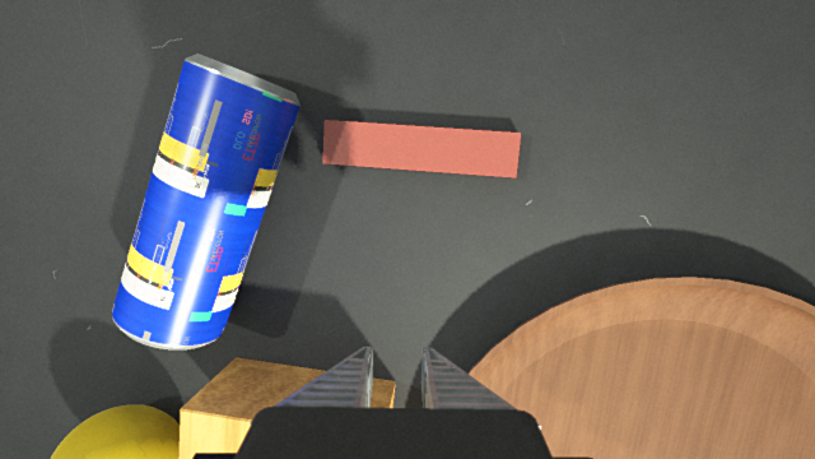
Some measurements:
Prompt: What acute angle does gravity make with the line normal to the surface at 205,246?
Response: 35°.

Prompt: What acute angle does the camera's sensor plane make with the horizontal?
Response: 10°.

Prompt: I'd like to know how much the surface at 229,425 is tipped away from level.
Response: 2°.

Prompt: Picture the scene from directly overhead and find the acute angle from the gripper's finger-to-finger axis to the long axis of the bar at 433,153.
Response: 3°.

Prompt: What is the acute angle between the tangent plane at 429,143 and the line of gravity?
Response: 90°.

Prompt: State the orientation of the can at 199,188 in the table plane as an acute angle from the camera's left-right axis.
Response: 68°.

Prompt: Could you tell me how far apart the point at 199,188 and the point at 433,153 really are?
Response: 110mm.

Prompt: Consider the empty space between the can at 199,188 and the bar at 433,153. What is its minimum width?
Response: 14mm.

